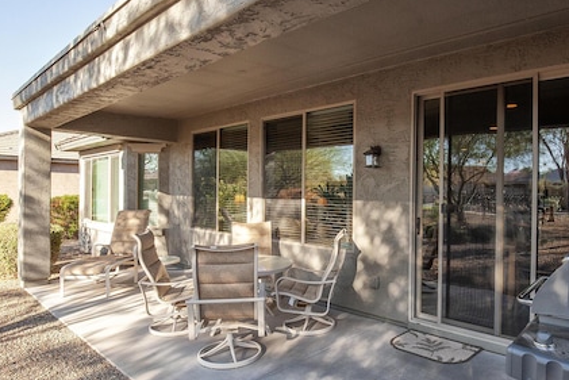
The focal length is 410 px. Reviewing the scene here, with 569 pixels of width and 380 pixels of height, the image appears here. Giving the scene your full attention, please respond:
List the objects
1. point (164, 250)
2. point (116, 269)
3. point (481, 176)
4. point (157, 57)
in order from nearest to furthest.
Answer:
1. point (157, 57)
2. point (481, 176)
3. point (116, 269)
4. point (164, 250)

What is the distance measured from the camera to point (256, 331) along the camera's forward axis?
4525mm

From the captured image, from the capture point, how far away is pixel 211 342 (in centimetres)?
422

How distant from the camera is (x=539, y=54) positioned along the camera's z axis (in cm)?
343

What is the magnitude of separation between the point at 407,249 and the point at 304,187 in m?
1.91

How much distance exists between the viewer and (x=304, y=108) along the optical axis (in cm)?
578

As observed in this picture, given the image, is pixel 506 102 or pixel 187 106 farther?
pixel 187 106

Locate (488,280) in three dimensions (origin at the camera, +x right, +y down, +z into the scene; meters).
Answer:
(2.08, 0.92, 3.89)

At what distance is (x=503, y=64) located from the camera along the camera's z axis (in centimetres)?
367

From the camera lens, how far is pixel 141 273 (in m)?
7.62

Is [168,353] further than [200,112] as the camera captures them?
No

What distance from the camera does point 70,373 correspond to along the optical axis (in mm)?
3709

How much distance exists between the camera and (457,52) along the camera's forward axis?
401cm

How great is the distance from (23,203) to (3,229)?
4.49ft

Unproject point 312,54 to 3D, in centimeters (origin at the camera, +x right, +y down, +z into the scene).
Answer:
(33, -147, 439)

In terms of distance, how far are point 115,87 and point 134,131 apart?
402 centimetres

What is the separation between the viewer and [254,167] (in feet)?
21.8

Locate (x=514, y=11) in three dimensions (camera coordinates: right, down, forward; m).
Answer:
(1.85, -1.44, 3.07)

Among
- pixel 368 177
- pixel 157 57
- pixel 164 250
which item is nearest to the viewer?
pixel 157 57

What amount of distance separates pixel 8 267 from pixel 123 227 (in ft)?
6.05

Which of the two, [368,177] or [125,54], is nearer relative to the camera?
[125,54]

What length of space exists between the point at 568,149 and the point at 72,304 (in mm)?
6249

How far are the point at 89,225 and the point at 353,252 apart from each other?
27.6ft
